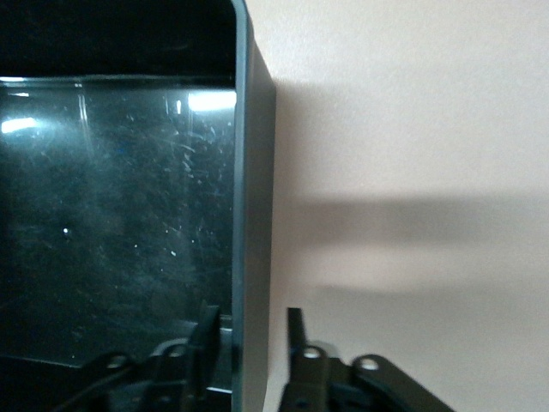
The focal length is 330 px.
Tell me if the spot at (344, 216) is beyond 10 cm from the camera. Return a boolean.
Answer: True
What distance separates the spot at (373, 227) from the camera? Tell me briefly.
Answer: Its depth is about 21.3 cm.
How far does the spot at (80, 214) lie from the point of view of this shot? Tell me briefly.
Answer: 24.2 cm from the camera.
How much further from the lens than the spot at (493, 168) is the spot at (135, 159)? Tell me briefly.
Answer: The spot at (135, 159) sits 3.3 cm further back.
what depth is the spot at (292, 80) at
Tell me briefly.
Answer: Estimated at 20.7 cm.
